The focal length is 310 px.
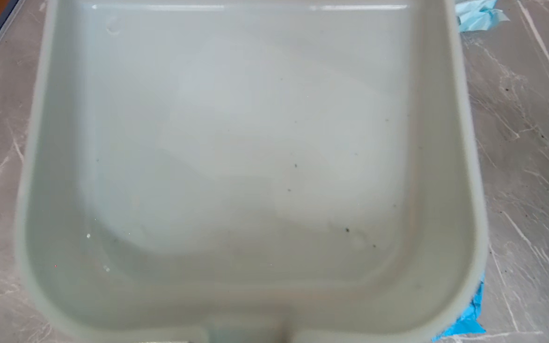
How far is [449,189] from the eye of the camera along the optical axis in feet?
0.308

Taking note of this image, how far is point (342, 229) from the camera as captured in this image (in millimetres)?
104

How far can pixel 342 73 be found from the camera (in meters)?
0.109

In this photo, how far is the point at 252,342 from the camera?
0.254 ft

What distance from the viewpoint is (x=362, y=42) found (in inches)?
4.34

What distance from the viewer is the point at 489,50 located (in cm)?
30.8

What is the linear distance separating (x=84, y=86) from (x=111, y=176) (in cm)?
3.0

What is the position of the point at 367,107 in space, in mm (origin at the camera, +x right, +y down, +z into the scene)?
(31, -20, 109)

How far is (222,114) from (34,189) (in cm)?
5.8

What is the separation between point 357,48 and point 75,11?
0.097 m

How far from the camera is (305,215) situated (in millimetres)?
104

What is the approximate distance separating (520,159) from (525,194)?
0.029 m

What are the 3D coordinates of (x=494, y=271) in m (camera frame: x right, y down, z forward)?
(0.179, 0.075, 0.278)

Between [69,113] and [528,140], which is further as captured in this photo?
[528,140]

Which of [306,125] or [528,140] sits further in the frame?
[528,140]

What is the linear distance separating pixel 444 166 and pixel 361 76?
3.8 centimetres

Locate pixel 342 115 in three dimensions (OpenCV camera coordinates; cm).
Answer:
(2.3, -1.8, 10.8)

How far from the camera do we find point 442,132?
3.85 inches

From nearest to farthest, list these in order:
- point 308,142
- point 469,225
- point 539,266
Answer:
point 469,225, point 308,142, point 539,266

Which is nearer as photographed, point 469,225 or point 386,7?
point 469,225

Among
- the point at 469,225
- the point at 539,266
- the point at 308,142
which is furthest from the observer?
the point at 539,266

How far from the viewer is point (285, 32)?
0.110m

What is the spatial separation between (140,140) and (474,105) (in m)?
0.300
